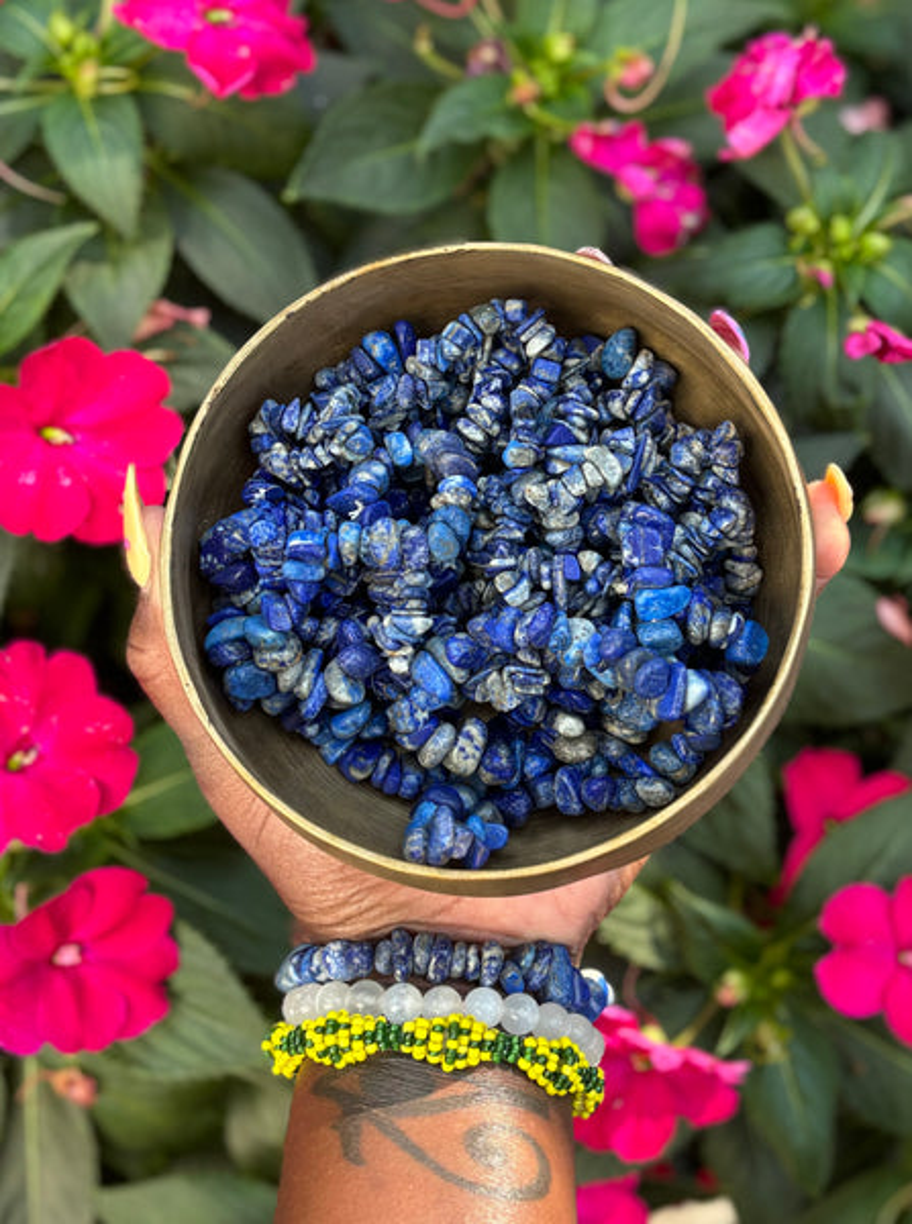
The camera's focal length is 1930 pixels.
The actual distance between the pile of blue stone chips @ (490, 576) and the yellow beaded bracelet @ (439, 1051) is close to 9.8 cm.
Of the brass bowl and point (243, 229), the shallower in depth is the brass bowl.
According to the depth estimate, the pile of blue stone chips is 39.2 cm from the camera.
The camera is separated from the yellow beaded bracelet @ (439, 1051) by 39.6 cm.
